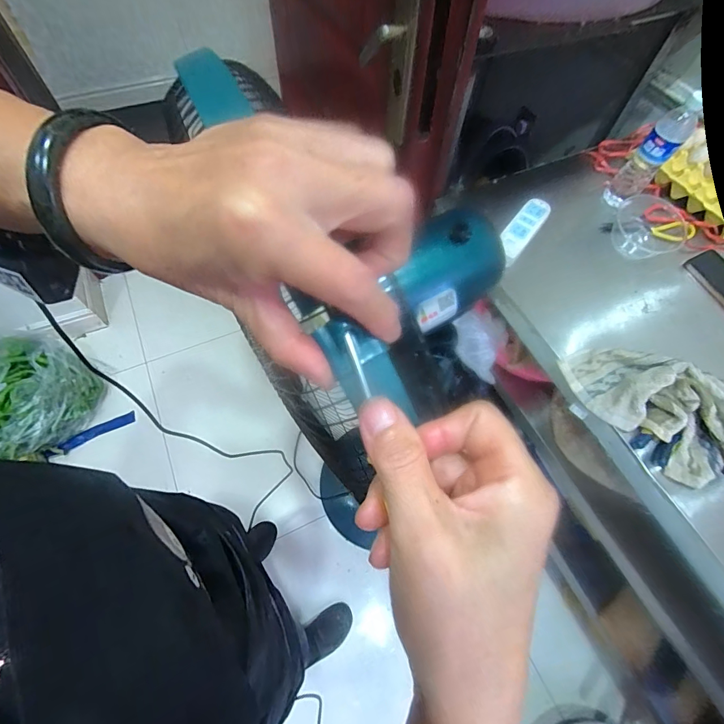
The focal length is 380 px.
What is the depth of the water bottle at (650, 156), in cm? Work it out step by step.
Edge pixels: (690, 108), (609, 205)
Real span ≈ 25.2 cm
Apparent span = √((690 − 609)² + (205 − 108)²) = 126 px
Distance = focal length × real span / apparent span = 380 × 25.2 / 126 = 76.0 cm
